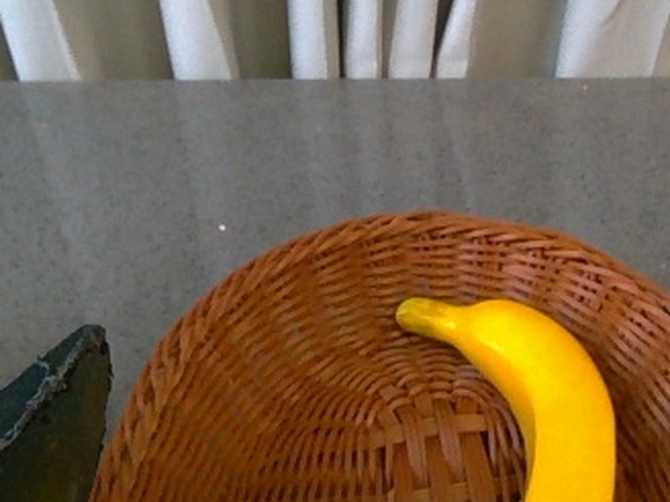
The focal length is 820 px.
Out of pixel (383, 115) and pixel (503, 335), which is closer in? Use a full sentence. Between pixel (383, 115) and pixel (503, 335), the one closer to the camera is pixel (503, 335).
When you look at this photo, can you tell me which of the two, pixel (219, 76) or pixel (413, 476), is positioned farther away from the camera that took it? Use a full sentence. Comparing how far pixel (219, 76) and pixel (413, 476) are from the camera, the farther is pixel (219, 76).
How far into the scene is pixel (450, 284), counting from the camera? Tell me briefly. Measured from the camera, pixel (450, 284) is 395 millimeters away.
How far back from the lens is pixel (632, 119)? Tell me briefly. The scene depth at pixel (632, 119) is 585 millimeters.
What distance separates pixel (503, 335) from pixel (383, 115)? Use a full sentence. Measured point to point, pixel (503, 335) and pixel (383, 115) are 292 millimeters apart.
